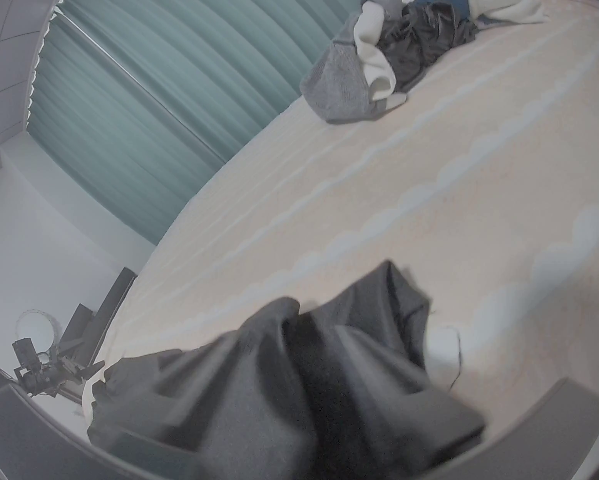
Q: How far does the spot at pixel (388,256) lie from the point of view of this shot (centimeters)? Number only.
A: 10.4
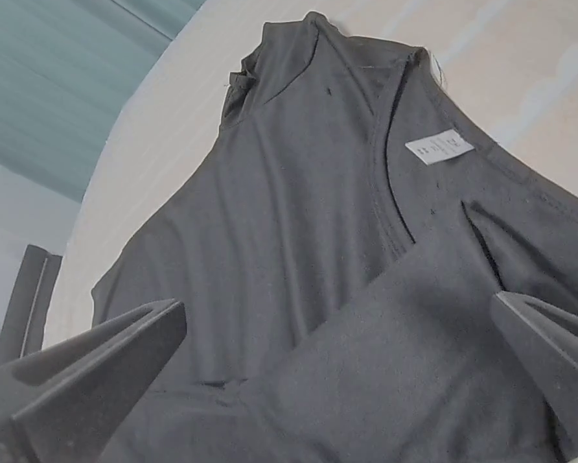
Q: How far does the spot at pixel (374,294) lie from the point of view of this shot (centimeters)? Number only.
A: 16.8
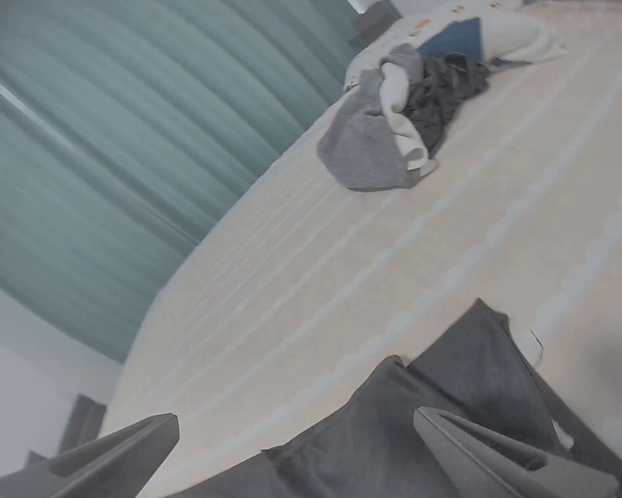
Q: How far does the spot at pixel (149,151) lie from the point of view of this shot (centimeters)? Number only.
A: 131.7
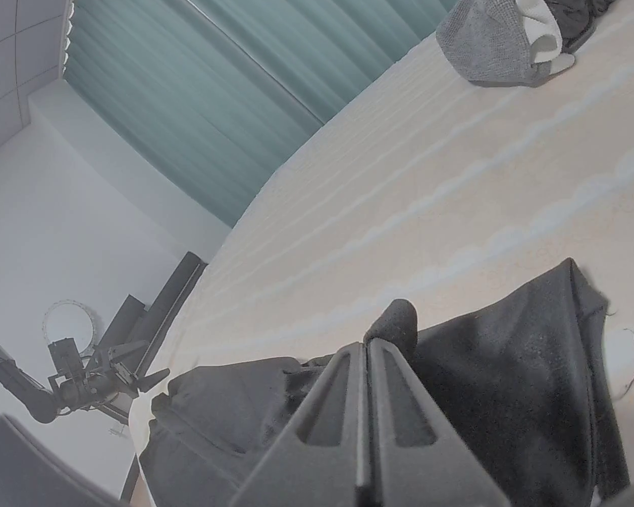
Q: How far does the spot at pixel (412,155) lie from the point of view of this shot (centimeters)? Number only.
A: 27.3
